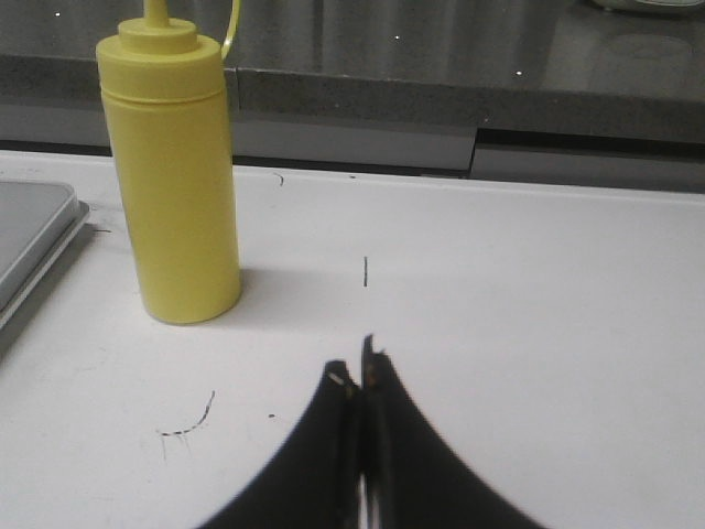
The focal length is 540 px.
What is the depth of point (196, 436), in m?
0.276
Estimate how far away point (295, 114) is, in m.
0.505
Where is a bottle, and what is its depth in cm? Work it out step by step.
Location: (177, 177)
Edge pixels: (115, 162), (231, 162)
Apparent span = 231 - 115 = 116 px
True span ≈ 6.0 cm
Depth = focal length * true span / apparent span = 540 * 6.0 / 116 = 27.9 cm
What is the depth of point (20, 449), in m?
0.264
